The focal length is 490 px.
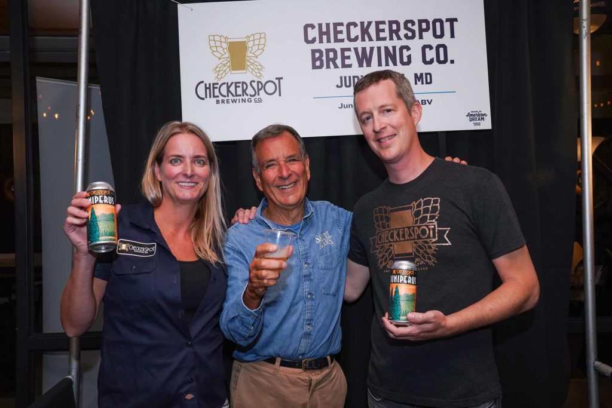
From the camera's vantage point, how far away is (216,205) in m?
2.13

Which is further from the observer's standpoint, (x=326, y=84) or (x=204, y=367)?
(x=326, y=84)

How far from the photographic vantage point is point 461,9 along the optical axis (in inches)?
97.1

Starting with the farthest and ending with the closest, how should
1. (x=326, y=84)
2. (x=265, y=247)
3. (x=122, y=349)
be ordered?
1. (x=326, y=84)
2. (x=122, y=349)
3. (x=265, y=247)

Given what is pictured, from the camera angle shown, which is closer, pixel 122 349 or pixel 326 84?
pixel 122 349

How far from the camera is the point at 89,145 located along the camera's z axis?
2670 mm

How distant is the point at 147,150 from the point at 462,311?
1.71 meters

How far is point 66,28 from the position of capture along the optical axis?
9.18ft

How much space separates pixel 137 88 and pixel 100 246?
1170 mm

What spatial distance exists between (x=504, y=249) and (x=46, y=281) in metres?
2.26

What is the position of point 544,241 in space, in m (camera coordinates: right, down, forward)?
(1.24, 0.19, 2.55)

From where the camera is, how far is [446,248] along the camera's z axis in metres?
1.76

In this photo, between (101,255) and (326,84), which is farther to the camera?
(326,84)

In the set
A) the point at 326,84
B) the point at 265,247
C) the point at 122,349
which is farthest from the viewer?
the point at 326,84

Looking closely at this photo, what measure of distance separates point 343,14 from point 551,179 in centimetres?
137

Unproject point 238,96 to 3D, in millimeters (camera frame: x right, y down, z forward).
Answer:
(-340, -540, 2457)

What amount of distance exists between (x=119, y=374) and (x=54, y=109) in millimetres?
1579

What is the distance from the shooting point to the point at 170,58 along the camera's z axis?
2.53 m

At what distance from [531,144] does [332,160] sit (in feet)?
3.34

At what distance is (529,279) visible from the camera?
1.71 metres

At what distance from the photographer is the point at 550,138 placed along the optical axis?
101 inches

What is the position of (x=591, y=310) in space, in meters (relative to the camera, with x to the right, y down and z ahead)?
(1.34, 0.50, 2.30)

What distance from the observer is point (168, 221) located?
2.03 m
